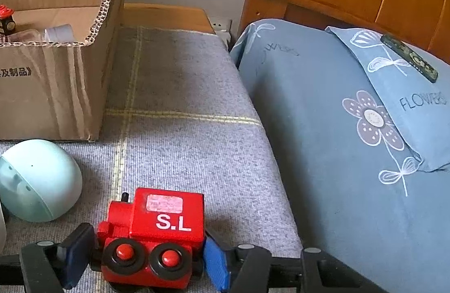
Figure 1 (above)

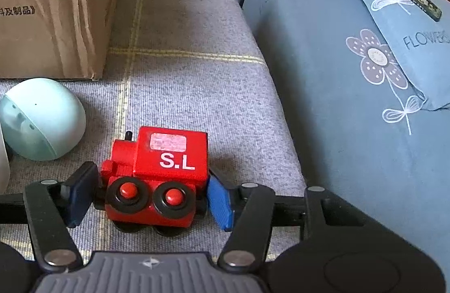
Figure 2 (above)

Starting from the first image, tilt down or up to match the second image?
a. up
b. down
b.
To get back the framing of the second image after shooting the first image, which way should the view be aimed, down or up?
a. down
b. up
a.
